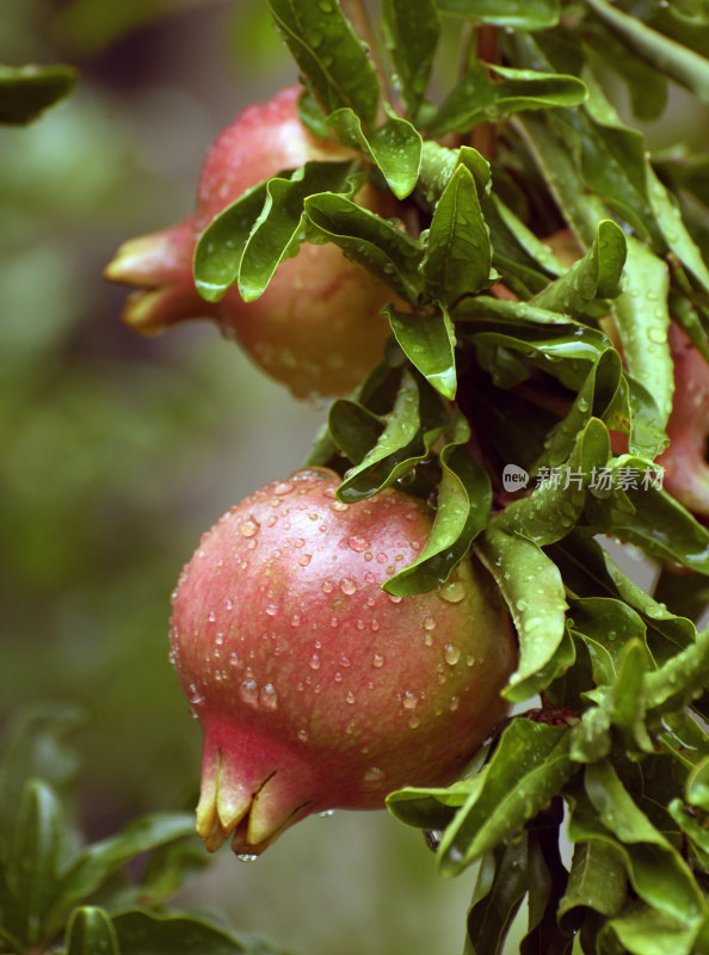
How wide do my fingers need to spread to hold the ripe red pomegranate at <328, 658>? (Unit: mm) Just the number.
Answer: 80
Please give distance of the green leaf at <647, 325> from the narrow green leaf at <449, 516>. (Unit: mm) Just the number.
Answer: 79
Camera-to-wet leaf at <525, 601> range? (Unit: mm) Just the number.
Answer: 363
